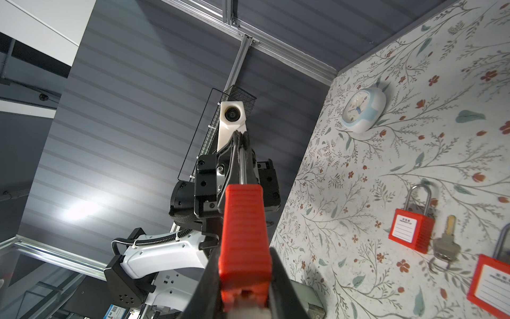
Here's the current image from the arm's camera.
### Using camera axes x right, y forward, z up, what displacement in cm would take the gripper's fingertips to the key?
(24.4, 12.2, -5.6)

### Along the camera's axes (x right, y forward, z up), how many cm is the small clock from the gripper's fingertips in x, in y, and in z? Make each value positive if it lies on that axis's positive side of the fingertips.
(26.9, 30.6, 15.6)

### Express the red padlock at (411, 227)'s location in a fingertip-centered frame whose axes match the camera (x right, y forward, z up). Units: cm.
(22.8, 14.9, -4.1)

